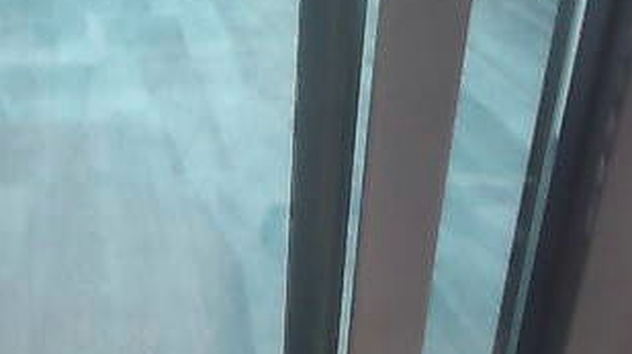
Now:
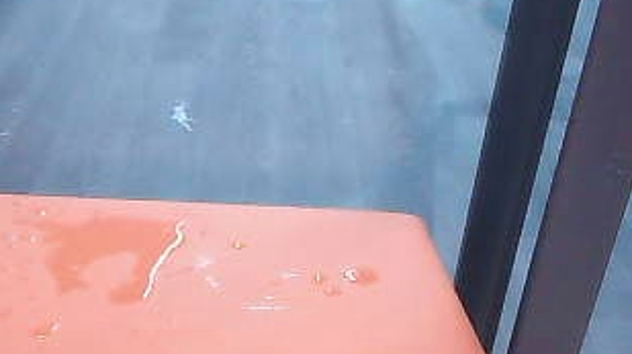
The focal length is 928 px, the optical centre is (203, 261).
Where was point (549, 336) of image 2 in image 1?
out of view
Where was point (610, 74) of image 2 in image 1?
[379, 339]
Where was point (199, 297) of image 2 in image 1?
out of view
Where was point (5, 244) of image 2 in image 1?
out of view
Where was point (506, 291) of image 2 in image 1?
out of view
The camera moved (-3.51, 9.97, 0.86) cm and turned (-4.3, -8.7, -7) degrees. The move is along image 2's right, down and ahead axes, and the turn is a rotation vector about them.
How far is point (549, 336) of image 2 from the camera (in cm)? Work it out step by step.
Same point in image 1: out of view, so can't triangulate
Depth ≈ 48.1 cm
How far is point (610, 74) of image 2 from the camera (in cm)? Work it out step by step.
Same point in image 1: (379, 339)
Lens distortion: small
With the camera's turn undone = (379, 339) rotated by (4.3, 8.7, 7) degrees = (522, 301)
Disparity in y = 301 - 74 = 227 px
Pixels from centre = 301 - 261 = 40 px
Depth = (focal length * move down - pixels from centre * move ahead) / disparity = (928 * 9.97 - 40 * 0.86) / 227 = (9252.16 - 34.4) / 227 = 9217.76 / 227 = 40.6 cm
